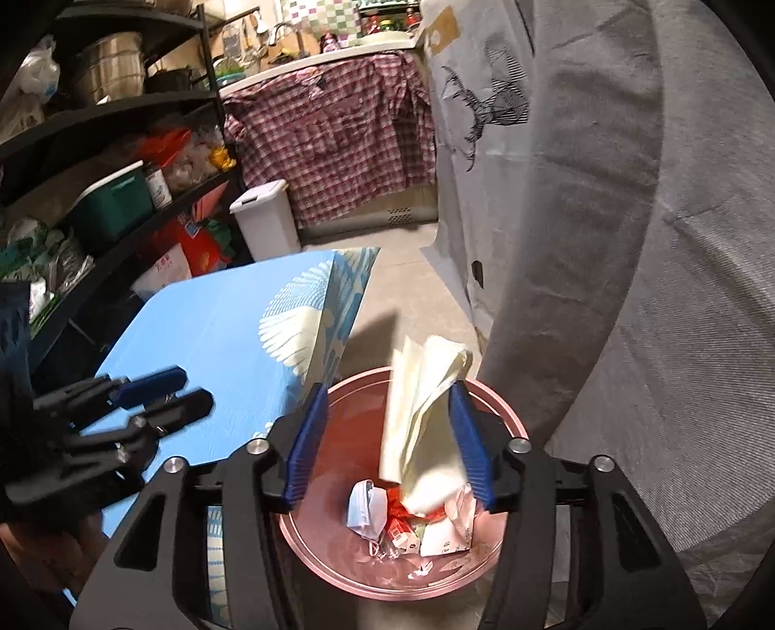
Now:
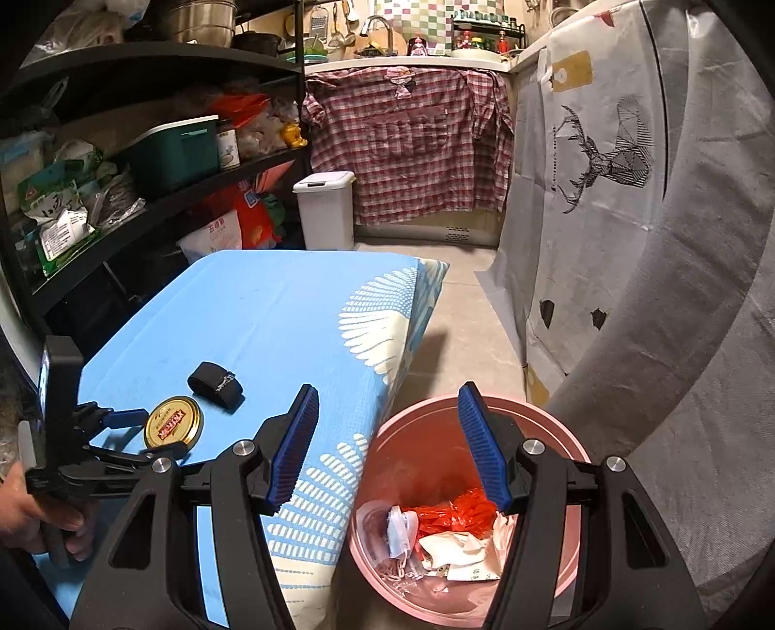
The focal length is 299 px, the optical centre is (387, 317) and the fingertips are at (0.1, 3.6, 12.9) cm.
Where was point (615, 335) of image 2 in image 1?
[514, 280]
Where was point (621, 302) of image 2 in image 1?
[515, 245]
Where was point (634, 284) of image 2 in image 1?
[522, 221]
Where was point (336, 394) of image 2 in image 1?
[252, 392]
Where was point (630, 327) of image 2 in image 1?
[527, 268]
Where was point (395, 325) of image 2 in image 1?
[305, 320]
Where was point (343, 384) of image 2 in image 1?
[259, 382]
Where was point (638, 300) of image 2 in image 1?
[528, 237]
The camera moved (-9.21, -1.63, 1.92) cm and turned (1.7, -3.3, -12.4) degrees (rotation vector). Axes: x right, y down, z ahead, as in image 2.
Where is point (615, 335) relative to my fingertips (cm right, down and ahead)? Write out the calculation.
In image 1: (514, 280)
Lens distortion: too large to triangulate
Estimated depth ≈ 24.1 cm
Right of the camera ≈ 23.5 cm
Down from the camera ≈ 1.8 cm
Offset = (right, down, depth) - fingertips = (23.5, 1.8, 24.1) - (0.1, 3.6, 12.9) = (23.4, -1.8, 11.2) cm
Between the fingers? no
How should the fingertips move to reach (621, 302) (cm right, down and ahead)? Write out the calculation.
In image 1: (515, 245)
Lens distortion: too large to triangulate
Estimated depth ≈ 23.7 cm
Right of the camera ≈ 24.1 cm
Down from the camera ≈ -1.6 cm
Offset = (right, down, depth) - fingertips = (24.1, -1.6, 23.7) - (0.1, 3.6, 12.9) = (24.0, -5.2, 10.8) cm
Between the fingers? no
